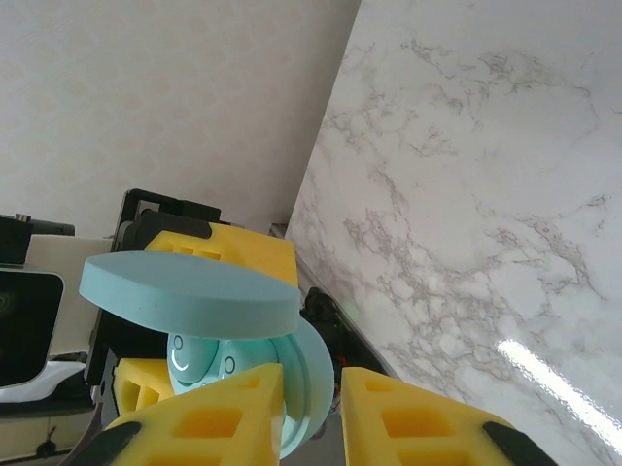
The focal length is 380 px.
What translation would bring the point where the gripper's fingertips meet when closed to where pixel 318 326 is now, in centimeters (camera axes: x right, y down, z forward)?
(1.0, 9.3, 44.9)

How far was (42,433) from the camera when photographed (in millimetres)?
2690

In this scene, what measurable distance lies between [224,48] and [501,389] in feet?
1.99

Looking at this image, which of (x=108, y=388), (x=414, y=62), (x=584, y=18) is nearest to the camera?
(x=108, y=388)

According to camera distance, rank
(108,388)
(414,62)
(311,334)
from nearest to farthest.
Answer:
(311,334) → (108,388) → (414,62)

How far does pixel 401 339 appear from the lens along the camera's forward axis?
0.47m

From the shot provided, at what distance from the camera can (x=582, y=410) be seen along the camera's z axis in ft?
0.99

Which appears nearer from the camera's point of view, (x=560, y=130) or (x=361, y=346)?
(x=560, y=130)

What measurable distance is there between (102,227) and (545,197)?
644 millimetres

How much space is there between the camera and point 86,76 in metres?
0.54

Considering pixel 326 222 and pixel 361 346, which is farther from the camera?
pixel 326 222

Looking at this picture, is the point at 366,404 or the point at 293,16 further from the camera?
the point at 293,16

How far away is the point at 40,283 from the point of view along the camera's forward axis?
0.447 ft

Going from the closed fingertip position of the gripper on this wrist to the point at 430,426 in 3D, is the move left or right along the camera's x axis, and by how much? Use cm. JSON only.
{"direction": "right", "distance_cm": 2.2}

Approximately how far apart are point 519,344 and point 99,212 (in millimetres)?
630

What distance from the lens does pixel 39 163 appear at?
0.56 meters

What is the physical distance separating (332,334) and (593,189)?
0.35 m

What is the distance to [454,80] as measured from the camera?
17.35 inches

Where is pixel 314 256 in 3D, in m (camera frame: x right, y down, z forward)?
(0.006, 0.036, 0.665)

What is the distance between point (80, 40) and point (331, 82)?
0.41m

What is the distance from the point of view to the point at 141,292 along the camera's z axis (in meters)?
0.07

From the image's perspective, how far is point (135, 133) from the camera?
1.991ft

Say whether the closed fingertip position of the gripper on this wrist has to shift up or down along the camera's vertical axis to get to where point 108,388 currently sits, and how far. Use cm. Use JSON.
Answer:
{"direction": "down", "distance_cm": 2.3}

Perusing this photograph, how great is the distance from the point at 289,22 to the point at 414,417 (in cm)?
69.6

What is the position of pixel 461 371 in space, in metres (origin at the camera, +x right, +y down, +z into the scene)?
(0.157, 0.142, 0.399)

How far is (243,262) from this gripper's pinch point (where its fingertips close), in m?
0.04

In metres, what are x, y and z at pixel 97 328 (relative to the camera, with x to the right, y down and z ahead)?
(-0.088, 0.038, 0.157)
